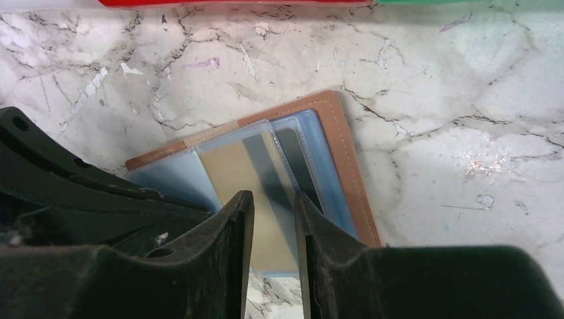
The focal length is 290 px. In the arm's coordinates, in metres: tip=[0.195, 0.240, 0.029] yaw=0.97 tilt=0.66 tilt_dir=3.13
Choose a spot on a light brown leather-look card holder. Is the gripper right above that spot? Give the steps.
Light brown leather-look card holder: pixel (322, 102)
Where the gripper would land: (283, 187)
Gap right in the picture ≈ 0.020 m
Gap up in the picture ≈ 0.048 m
Picture right, in the arm's axes = (cos(yaw), sin(yaw)) = (cos(0.97), sin(0.97)) = (0.565, 0.825)
Picture up, in the arm's axes = (-sin(yaw), cos(yaw)) = (-0.825, 0.565)
Move = gap right * picture right + gap up * picture up = 0.020 * (0.565, 0.825) + 0.048 * (-0.825, 0.565) = (-0.028, 0.044) m
Target = tip + move = (0.195, 0.240) + (-0.028, 0.044) = (0.167, 0.284) m
Distance to move = sqrt((-0.028)^2 + 0.044^2) = 0.052 m
Lined up (within 0.02 m)? 0.052 >= 0.02, so no
